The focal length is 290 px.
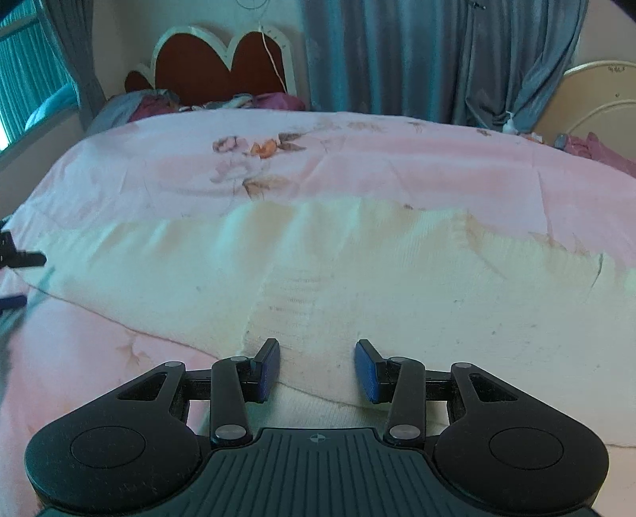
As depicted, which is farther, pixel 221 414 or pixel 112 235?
pixel 112 235

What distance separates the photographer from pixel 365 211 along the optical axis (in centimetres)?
24.4

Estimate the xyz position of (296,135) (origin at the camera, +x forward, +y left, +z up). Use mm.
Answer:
(349, 24, 177)

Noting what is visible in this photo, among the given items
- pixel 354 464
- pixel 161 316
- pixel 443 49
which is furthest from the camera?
pixel 443 49

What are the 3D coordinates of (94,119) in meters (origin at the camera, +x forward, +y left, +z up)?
(1.372, 1.480, 1.032)

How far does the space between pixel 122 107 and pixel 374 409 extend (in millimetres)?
1996

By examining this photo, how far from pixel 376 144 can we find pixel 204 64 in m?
1.672

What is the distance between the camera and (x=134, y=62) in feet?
4.571

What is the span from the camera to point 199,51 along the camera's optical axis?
4.242ft

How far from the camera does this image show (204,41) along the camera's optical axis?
49.03 inches

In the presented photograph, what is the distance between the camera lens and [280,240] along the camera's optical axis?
0.763 feet

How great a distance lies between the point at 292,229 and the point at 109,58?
2426 mm

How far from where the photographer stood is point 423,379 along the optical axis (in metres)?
0.082

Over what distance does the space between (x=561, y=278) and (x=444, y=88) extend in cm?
128.9

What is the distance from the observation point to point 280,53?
48.64 inches

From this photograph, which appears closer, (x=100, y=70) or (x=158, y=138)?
(x=158, y=138)

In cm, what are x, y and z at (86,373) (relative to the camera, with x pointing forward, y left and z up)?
(16.4, 17.1, -7.4)

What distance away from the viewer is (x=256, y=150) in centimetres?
33.1

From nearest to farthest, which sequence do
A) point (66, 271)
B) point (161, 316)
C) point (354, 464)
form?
point (354, 464), point (161, 316), point (66, 271)

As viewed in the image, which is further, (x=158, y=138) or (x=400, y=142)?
(x=158, y=138)

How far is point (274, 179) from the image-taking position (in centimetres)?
29.1

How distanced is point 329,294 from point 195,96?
6.222 ft

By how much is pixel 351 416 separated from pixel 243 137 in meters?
0.354
